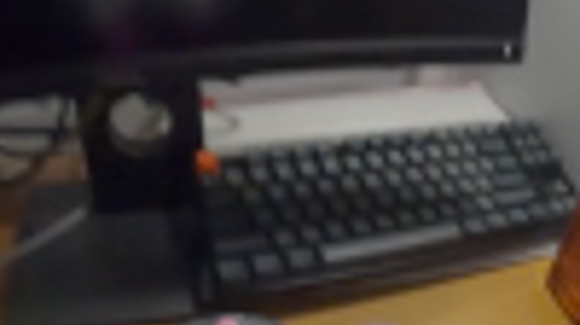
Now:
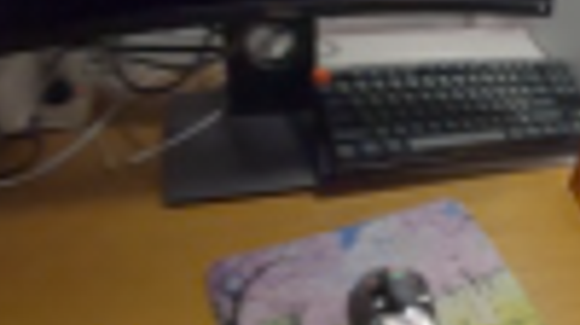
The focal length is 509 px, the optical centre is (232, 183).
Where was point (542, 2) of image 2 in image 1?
[509, 43]
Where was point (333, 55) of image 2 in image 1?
[229, 132]
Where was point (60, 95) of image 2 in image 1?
out of view
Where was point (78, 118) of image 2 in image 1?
out of view
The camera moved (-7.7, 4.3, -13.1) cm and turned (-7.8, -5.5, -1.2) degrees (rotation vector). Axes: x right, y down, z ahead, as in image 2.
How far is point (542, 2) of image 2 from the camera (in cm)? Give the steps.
In image 1: (509, 43)
Lens distortion: too large to triangulate
Depth ≈ 40.6 cm
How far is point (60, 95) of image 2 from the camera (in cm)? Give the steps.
In image 1: out of view, so can't triangulate
Depth ≈ 61.4 cm
